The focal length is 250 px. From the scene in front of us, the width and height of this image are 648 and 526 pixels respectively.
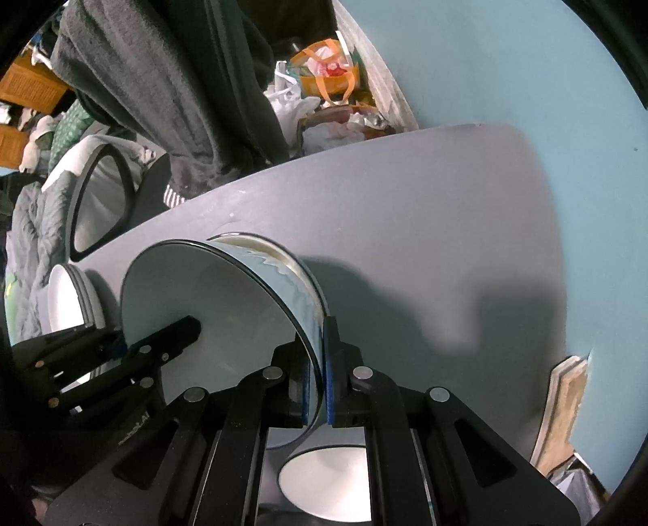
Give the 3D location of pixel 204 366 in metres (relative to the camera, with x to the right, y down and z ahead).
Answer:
(-0.078, 0.074, 0.155)

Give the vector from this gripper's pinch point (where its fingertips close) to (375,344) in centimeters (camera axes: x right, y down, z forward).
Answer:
(4.5, 2.6, 5.3)

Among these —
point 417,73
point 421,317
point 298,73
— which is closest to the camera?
point 421,317

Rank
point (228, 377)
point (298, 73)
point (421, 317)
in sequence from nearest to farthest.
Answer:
point (228, 377) → point (421, 317) → point (298, 73)

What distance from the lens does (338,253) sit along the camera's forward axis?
186 millimetres

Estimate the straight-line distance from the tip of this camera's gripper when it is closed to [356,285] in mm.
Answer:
65

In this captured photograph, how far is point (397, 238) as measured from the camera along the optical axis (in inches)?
6.98

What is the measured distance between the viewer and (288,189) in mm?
192

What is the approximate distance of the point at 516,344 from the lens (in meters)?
0.16

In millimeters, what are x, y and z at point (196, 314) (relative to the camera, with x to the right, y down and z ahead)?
(-79, 35, 152)

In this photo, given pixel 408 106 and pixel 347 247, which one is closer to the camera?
pixel 347 247

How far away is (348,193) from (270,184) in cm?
6.4

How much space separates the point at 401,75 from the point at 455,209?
425 mm

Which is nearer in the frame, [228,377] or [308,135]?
[228,377]

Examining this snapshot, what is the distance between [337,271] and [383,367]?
0.09m

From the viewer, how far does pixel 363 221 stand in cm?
18.2

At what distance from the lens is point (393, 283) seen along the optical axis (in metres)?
0.18

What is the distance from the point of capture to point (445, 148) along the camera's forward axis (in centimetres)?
16.7

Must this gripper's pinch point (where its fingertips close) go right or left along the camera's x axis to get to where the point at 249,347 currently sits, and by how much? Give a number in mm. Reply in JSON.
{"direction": "left", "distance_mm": 43}

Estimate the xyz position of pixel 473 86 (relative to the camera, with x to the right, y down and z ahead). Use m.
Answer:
(0.187, -0.208, 0.195)

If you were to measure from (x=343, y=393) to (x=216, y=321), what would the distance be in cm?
11.0

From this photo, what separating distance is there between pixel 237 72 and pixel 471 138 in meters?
0.19

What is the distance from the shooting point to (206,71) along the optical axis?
0.19m

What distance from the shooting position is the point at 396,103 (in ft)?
1.62

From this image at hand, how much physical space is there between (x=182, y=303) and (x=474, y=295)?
212 mm

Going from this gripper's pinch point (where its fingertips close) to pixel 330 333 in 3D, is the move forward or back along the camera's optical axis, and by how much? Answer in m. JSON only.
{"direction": "back", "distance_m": 0.024}
